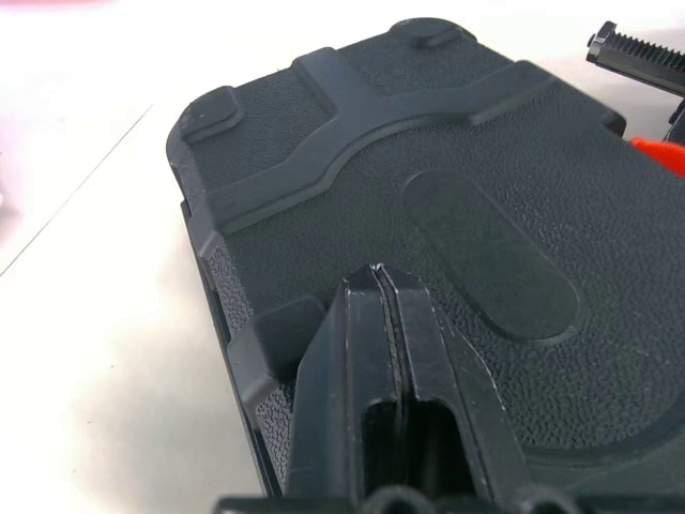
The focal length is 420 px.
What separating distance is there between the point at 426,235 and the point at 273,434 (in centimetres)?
6.4

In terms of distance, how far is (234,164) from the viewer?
0.484 ft

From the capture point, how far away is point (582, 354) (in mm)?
93

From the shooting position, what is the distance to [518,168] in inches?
5.06

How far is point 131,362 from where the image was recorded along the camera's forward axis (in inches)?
6.74

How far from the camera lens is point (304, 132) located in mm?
153

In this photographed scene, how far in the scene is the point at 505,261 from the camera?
10.8cm

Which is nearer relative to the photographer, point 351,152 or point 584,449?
point 584,449

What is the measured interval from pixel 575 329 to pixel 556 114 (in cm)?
8.0

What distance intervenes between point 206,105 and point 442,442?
156 millimetres

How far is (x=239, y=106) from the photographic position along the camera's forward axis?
165mm

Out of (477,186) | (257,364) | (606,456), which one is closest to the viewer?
(606,456)

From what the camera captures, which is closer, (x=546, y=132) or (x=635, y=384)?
(x=635, y=384)

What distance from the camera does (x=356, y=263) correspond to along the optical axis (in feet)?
0.366

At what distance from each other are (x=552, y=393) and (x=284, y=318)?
0.204 feet

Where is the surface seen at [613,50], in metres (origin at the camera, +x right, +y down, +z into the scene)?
(0.114, -0.087, 0.175)

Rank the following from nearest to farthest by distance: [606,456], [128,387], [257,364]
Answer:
[606,456] < [257,364] < [128,387]

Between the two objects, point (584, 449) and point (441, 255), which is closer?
point (584, 449)

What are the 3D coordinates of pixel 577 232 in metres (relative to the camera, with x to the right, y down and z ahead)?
(0.063, -0.007, 0.112)

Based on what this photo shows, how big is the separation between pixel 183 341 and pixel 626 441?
154 millimetres

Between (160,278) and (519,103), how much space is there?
16.7cm

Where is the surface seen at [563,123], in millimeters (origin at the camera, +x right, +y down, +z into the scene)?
(73, -44, 137)

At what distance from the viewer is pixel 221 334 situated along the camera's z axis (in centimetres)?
13.3
